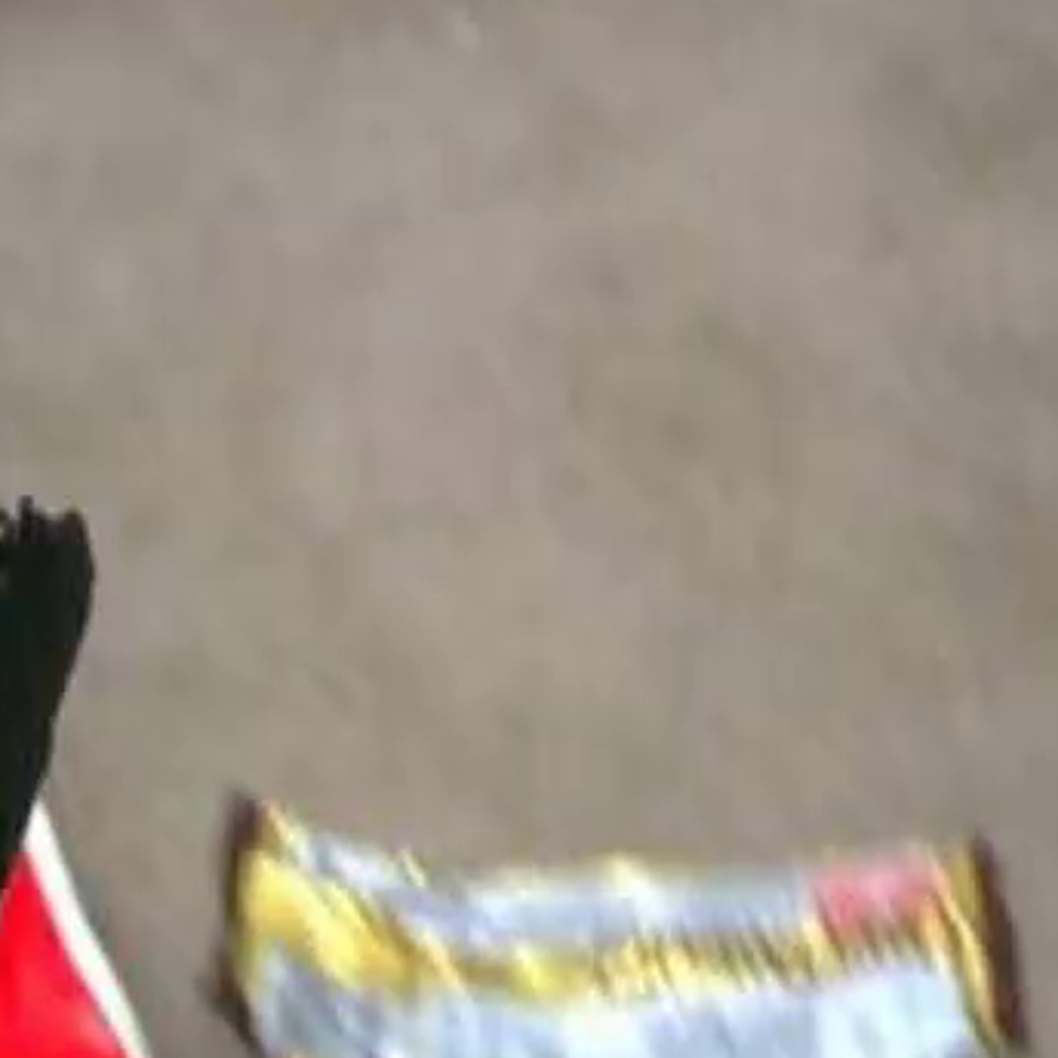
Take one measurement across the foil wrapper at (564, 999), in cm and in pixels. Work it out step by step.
True size ≈ 20.4 cm
Edges: (216, 980), (1026, 1025)
Size in the image = sqrt((1026 - 216)^2 + (1025 - 980)^2) = 811 px
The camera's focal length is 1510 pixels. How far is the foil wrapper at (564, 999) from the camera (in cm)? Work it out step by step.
Distance from the camera = focal length * true size / size in the image = 1510 * 20.4 / 811 = 38.0 cm
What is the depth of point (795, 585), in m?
0.50
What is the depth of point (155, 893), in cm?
43.6
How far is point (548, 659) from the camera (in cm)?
48.8
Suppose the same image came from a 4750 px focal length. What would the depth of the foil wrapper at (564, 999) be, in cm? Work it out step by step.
Distance from the camera = focal length * true size / size in the image = 4750 * 20.4 / 811 = 119.5 cm
